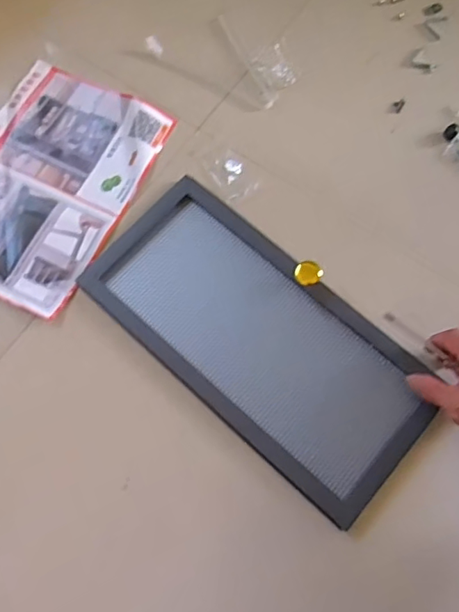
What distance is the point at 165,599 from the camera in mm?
524

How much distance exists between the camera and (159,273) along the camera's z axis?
0.600m

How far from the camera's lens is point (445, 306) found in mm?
587

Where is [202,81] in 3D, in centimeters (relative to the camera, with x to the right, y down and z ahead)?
(-3.2, -27.8, 68.1)

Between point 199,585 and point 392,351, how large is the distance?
0.286 meters

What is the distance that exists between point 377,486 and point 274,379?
5.42 inches

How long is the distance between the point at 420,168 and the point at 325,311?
20.8 centimetres

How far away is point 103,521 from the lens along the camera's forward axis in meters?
0.543

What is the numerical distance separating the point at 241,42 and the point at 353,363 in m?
0.425

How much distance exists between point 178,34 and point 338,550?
62.1 cm

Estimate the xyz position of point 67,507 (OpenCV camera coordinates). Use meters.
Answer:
(-0.150, 0.188, 0.547)

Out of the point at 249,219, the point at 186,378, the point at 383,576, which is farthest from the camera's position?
the point at 249,219

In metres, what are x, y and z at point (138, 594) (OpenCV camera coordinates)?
(-0.081, 0.261, 0.527)

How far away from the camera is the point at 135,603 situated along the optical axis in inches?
20.67

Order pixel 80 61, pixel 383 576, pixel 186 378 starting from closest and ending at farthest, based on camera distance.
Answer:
pixel 383 576
pixel 186 378
pixel 80 61

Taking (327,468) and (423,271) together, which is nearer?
(327,468)

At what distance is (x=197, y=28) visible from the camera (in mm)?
702

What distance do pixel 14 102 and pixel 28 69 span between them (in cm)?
5.1

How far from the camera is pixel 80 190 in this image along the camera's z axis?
64.1cm

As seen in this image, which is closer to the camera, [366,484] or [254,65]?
[366,484]

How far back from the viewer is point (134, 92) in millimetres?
679

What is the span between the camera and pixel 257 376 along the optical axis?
561 millimetres

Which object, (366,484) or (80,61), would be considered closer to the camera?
(366,484)
